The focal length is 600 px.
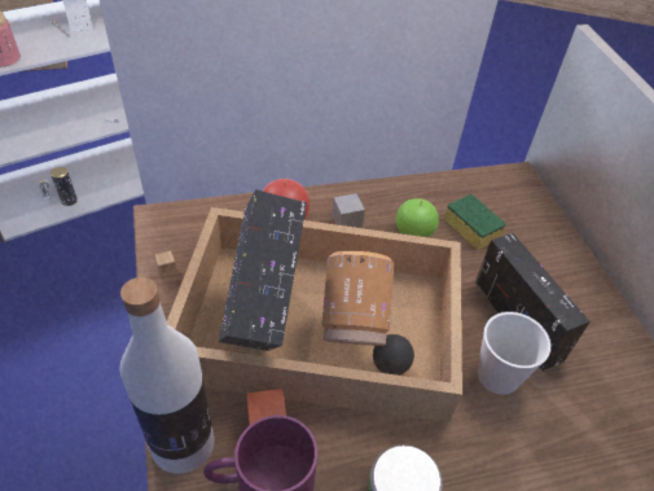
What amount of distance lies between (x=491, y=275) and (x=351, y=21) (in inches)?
24.02

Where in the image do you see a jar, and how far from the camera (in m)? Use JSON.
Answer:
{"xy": [358, 298], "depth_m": 0.743}

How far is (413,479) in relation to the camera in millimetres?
687

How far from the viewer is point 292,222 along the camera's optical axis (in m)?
0.756

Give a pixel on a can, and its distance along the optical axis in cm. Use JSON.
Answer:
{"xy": [404, 485], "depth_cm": 68.2}

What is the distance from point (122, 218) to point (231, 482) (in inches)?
60.59

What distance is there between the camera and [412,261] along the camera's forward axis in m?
0.924

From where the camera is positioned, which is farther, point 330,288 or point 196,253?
point 196,253

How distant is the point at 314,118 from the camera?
135.3cm

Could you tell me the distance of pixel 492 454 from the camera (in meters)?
0.750

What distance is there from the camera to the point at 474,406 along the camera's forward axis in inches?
31.32

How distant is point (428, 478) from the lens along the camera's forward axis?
0.689 metres

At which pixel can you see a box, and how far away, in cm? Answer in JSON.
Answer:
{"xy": [530, 294], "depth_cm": 81.8}

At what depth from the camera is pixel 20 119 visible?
194.2 cm

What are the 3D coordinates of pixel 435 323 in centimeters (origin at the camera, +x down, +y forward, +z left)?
(11.5, 88.3, -16.2)

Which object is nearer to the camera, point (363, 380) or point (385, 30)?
point (363, 380)

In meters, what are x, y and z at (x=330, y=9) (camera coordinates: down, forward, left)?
(-0.454, 1.177, -0.008)

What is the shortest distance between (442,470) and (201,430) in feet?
0.980

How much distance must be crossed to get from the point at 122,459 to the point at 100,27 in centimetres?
122.0
